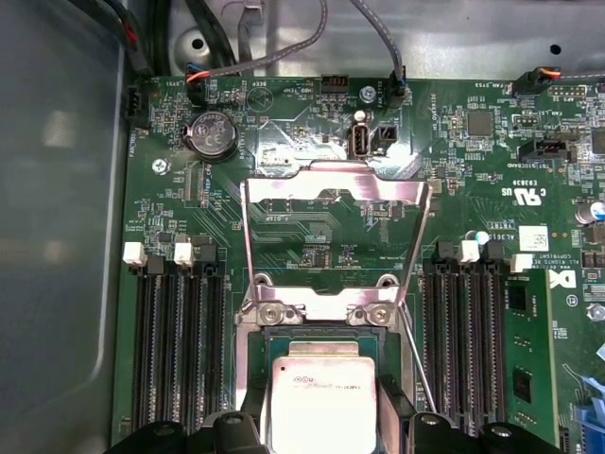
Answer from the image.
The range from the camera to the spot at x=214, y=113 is 16.7 centimetres.
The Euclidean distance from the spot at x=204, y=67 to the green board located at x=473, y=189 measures 14.6 centimetres.
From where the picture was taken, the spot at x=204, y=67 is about 19.1 centimetres away.
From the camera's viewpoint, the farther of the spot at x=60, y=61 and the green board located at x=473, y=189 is the green board located at x=473, y=189.
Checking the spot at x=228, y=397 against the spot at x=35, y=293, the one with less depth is the spot at x=35, y=293.
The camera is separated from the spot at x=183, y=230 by 16.7 centimetres.
